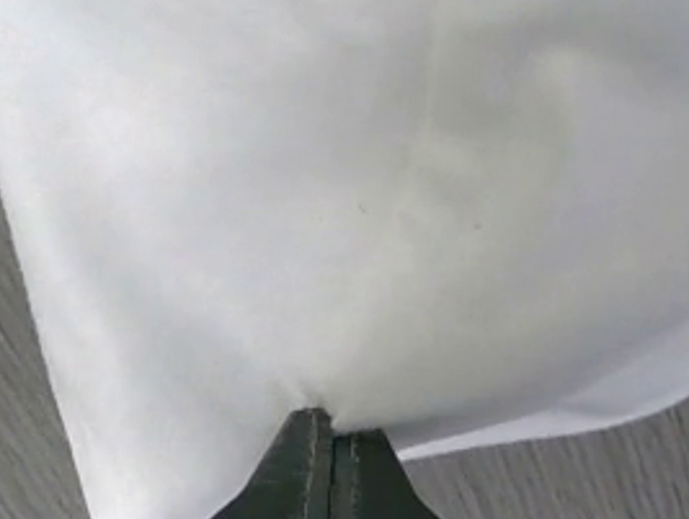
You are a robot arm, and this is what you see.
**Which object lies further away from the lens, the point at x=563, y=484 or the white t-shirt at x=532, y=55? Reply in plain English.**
It's the point at x=563, y=484.

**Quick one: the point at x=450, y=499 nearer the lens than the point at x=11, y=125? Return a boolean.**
False

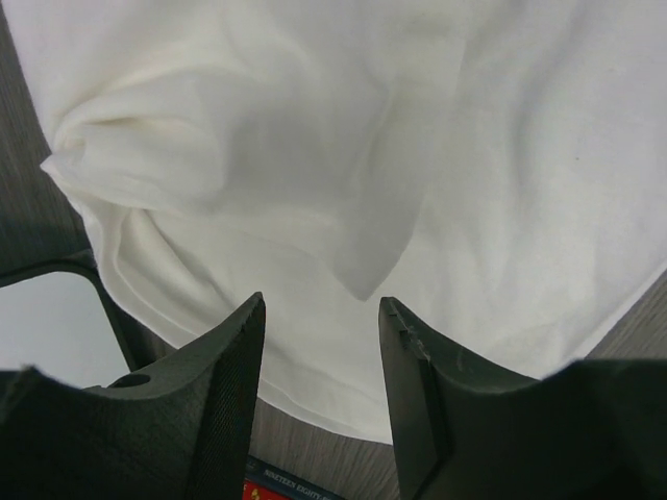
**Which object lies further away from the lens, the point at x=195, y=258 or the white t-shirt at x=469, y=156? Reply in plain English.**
It's the point at x=195, y=258.

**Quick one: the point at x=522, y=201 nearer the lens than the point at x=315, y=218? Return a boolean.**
True

